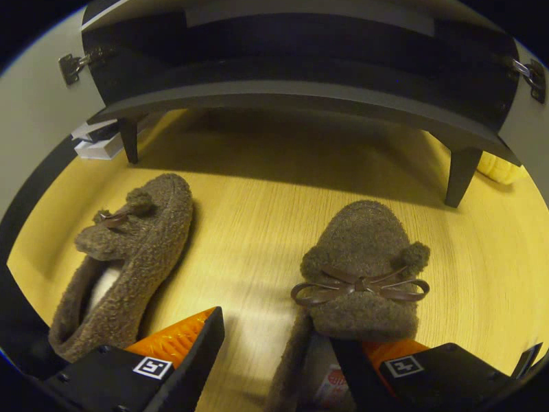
> Given the spot at pixel x=193, y=222 and the spot at pixel x=130, y=248, return the one farther from the camera.
The spot at pixel x=193, y=222
> Distance of the spot at pixel x=326, y=189 from the lens (m)?
0.240 meters
> Which is the closer of the two, the spot at pixel x=137, y=268 or the spot at pixel x=345, y=351?
The spot at pixel x=345, y=351
> How far away from the viewer does the spot at pixel x=196, y=124 sit (m)?
0.353 meters
> Depth to the spot at pixel x=166, y=276, please. (Unit: m)
0.161 meters
> How long would a straight line from the spot at pixel x=345, y=351 to the spot at pixel x=137, y=268 be (m)?
0.151 meters
